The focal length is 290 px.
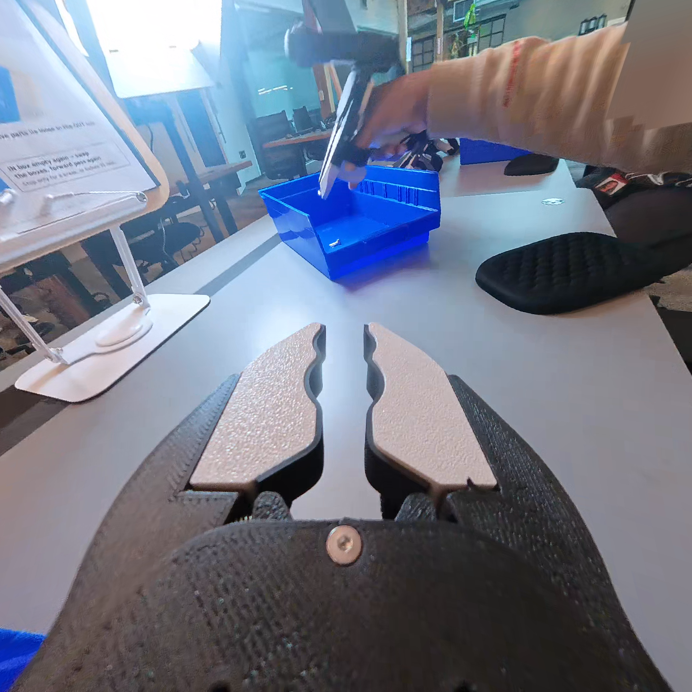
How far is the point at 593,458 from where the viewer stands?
0.190 metres

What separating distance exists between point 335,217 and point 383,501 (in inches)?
24.79

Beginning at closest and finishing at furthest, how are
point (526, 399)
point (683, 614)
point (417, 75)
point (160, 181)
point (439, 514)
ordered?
point (439, 514), point (683, 614), point (526, 399), point (417, 75), point (160, 181)

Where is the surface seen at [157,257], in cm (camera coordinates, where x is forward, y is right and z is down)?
(205.0, -133.0, -62.7)

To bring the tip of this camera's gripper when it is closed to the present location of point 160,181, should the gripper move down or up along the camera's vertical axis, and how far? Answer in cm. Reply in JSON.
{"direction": "up", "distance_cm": 22.5}

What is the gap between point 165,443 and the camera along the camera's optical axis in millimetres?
72

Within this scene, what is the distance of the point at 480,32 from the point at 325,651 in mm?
7652

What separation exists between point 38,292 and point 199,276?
164.3cm

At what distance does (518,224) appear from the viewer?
0.487 meters

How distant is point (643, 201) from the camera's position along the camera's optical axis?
823 millimetres

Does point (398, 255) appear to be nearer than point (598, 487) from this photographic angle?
No

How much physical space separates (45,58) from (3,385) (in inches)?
15.50

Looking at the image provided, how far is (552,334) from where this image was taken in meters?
0.282

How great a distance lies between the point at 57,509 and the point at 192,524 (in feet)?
0.923

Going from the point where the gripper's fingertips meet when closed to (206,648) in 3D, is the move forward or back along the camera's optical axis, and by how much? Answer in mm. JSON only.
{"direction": "back", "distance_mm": 105}

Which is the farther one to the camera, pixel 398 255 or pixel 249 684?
pixel 398 255

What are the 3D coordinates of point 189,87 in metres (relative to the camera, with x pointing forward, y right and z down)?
(0.546, -0.295, -0.487)

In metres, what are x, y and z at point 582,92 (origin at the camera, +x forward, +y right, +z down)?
(0.291, 0.237, -0.254)

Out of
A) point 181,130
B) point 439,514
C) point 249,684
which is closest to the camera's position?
point 249,684

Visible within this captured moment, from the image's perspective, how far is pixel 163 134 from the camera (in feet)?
9.526

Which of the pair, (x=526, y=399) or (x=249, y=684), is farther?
(x=526, y=399)

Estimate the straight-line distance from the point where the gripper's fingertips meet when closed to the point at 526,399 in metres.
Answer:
0.177

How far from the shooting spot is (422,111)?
358 millimetres

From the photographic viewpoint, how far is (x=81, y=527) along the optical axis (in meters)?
0.216

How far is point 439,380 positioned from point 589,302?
1.003 ft

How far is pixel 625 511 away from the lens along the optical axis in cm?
16.6

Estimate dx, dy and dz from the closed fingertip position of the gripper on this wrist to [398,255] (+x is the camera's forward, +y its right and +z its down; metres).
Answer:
(0.334, 0.087, -0.141)
